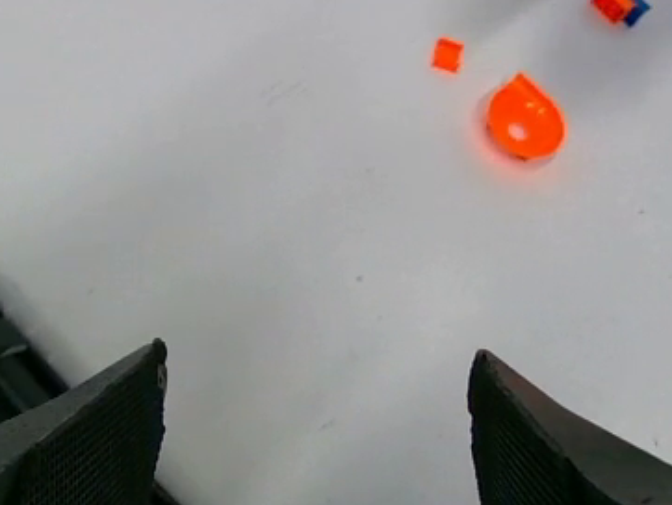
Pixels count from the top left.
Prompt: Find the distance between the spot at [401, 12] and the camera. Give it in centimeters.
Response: approximately 44.9 cm

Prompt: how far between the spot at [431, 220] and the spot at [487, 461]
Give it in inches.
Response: approximately 10.8 in

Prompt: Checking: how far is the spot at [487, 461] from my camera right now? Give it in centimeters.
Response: approximately 13.0 cm

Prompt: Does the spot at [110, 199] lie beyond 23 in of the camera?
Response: no

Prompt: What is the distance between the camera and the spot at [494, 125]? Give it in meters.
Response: approximately 0.415 m

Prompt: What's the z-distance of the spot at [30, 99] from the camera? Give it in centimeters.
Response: approximately 37.0 cm

